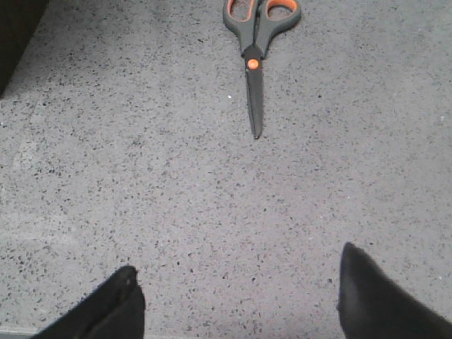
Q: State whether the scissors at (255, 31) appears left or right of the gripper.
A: right
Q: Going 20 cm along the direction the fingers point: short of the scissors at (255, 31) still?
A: yes
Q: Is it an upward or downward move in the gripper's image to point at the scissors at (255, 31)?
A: up
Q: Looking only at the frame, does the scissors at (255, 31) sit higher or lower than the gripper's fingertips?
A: higher
